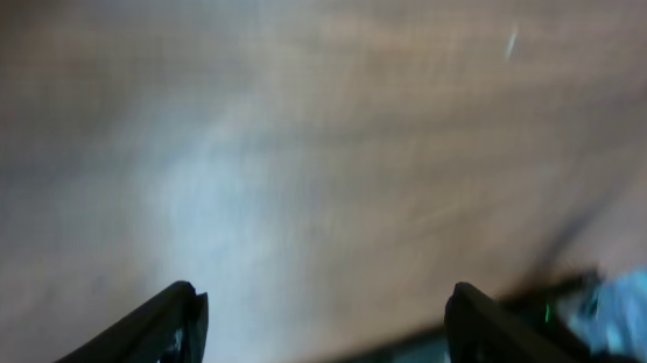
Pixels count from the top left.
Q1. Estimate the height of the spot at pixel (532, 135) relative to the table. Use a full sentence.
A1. The spot at pixel (532, 135) is 0.0 cm above the table.

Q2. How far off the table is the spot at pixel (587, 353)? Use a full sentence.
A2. Measured up from the table, the spot at pixel (587, 353) is at 9.6 cm.

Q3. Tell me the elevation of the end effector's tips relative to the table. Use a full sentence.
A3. The fingertips are 15.4 cm off the table.

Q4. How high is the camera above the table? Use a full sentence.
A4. The camera is 21.1 cm above the table.

